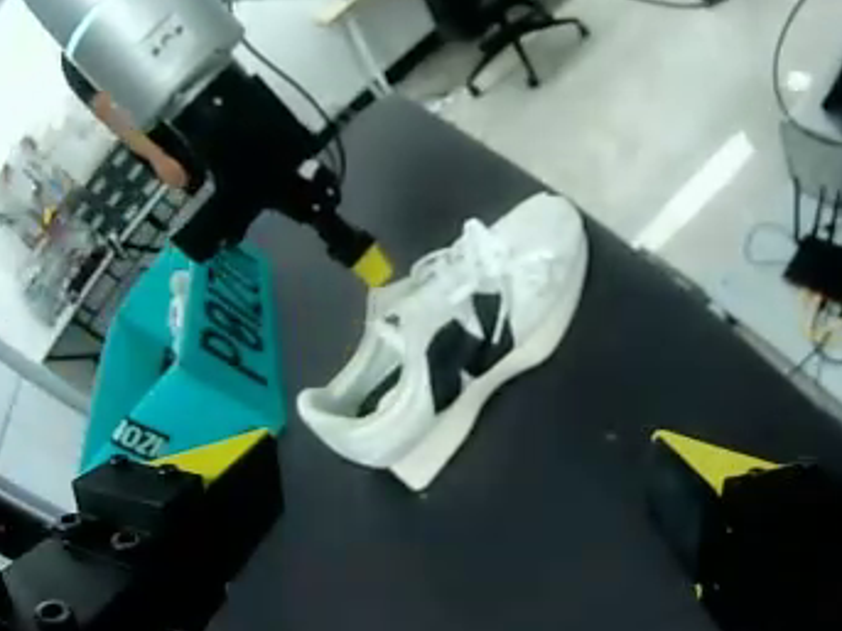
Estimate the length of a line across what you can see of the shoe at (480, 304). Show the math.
Physical size ≈ 27.5 cm
Edges: (340, 454), (572, 207)
Size in the image = sqrt((572 - 340)^2 + (454 - 207)^2) = 339 px
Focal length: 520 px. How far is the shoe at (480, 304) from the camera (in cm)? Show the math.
Distance = focal length * physical size / size in the image = 520 * 27.5 / 339 = 42.2 cm
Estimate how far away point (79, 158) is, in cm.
240.9
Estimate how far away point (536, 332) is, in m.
0.386
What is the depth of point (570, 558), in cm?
29.9
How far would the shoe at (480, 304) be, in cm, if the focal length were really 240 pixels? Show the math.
Distance = focal length * physical size / size in the image = 240 * 27.5 / 339 = 19.5 cm
